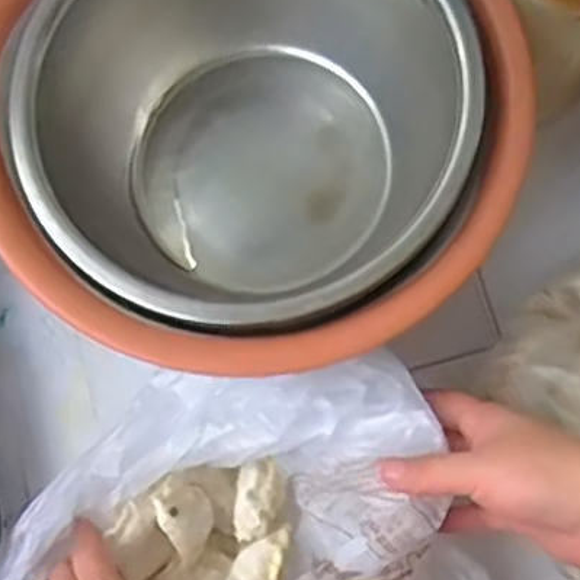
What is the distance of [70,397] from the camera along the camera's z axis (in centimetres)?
58.6

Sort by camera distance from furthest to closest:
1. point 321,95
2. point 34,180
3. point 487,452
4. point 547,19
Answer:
point 321,95 → point 547,19 → point 34,180 → point 487,452

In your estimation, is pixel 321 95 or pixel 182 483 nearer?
pixel 182 483

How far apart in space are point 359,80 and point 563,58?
12.0cm

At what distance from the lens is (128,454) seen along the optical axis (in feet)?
1.636

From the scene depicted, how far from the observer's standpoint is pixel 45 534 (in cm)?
49.9

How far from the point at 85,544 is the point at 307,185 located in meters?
0.254

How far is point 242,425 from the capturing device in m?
0.487

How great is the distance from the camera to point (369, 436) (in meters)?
0.487

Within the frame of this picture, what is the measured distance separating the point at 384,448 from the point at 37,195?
21.9 cm

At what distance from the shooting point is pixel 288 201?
59.5cm

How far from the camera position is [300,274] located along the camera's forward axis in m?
0.569

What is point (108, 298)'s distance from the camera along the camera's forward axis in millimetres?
475

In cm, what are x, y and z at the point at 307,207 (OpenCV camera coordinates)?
(1.1, -5.0, 59.1)

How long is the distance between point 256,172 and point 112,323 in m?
0.175

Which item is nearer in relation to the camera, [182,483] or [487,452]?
[487,452]

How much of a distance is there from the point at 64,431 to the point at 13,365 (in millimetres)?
54

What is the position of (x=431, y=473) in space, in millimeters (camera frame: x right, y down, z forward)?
(68, 89, 454)

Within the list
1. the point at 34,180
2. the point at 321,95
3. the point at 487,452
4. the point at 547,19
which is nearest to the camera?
the point at 487,452

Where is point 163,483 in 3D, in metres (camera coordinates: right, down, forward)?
(-0.069, 0.105, 0.510)

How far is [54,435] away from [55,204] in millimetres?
163

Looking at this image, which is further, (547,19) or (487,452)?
(547,19)

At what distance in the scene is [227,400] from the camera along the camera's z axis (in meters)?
0.496
